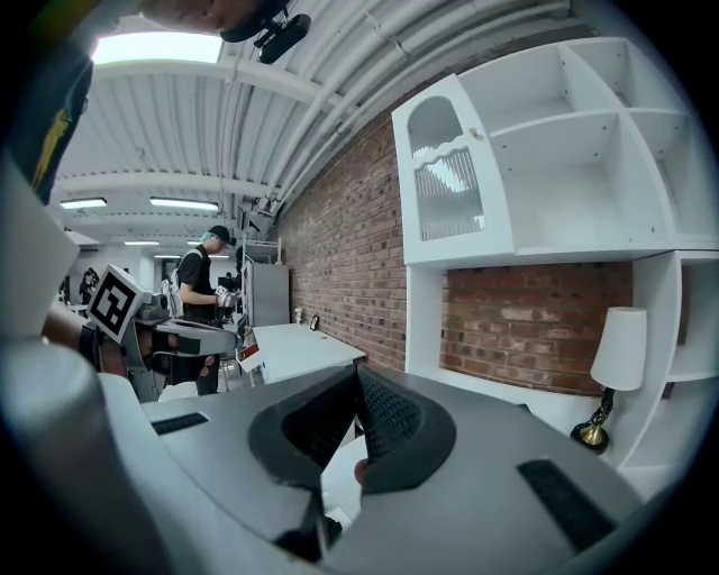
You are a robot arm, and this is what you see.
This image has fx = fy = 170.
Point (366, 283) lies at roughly 112 centimetres from the camera.
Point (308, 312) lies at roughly 189 centimetres from the camera.
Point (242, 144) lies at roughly 146 centimetres from the camera.
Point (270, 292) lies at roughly 214 centimetres from the camera.
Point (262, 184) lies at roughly 232 centimetres from the camera.
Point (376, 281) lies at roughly 105 centimetres from the camera.
